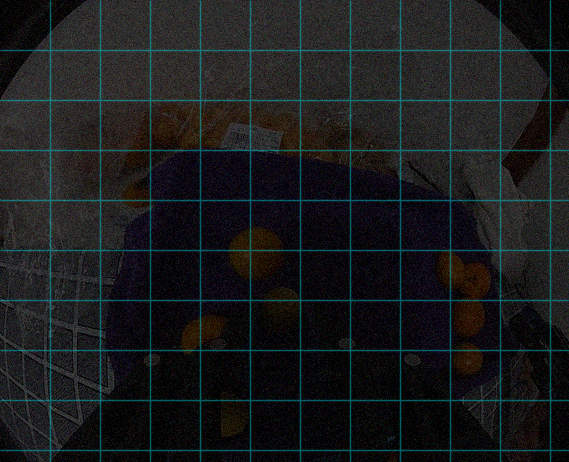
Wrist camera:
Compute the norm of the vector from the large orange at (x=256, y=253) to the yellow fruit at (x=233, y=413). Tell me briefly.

9.2 cm or so.

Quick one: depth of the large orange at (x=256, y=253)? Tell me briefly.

Around 12.8 cm.

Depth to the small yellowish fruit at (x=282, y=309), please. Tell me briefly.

Its depth is about 12.0 cm.

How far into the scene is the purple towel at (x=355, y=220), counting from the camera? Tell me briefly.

19.2 cm, roughly.

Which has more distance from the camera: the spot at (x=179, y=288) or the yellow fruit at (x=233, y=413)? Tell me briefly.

The spot at (x=179, y=288) is the more distant one.

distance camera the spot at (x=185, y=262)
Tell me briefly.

I'd say 13.2 cm.

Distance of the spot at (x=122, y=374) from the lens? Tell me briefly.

7.2 cm from the camera.

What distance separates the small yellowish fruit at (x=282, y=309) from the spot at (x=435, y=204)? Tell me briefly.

Roughly 21.5 cm.

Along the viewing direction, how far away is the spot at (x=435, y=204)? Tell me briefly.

It's about 20.5 cm away.

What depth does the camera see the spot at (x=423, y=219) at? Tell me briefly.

It's 21.1 cm away.

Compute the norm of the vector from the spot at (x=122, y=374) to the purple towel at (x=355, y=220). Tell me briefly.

Somewhere around 20.8 cm.

